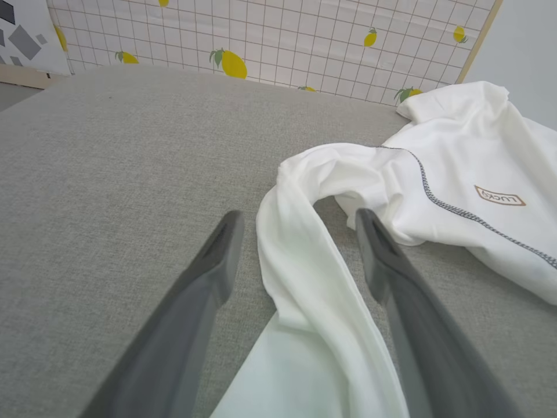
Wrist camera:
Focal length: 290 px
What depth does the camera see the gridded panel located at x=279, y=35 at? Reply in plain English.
The camera is separated from the gridded panel located at x=279, y=35 by 30.6 in.
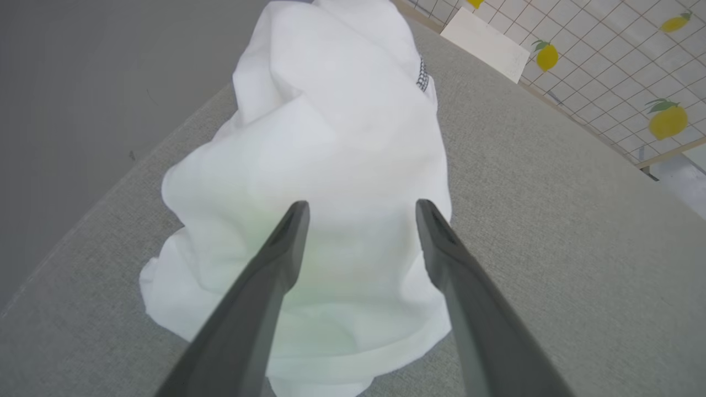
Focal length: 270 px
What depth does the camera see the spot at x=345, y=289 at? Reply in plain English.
The camera is separated from the spot at x=345, y=289 by 5.1 in.
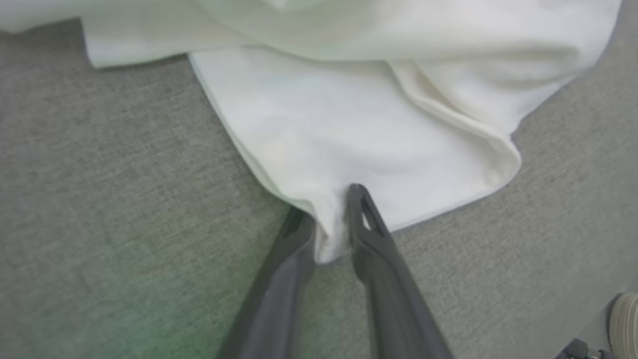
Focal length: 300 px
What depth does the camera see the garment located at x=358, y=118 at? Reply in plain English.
The camera is separated from the garment located at x=358, y=118 by 3.9 in.
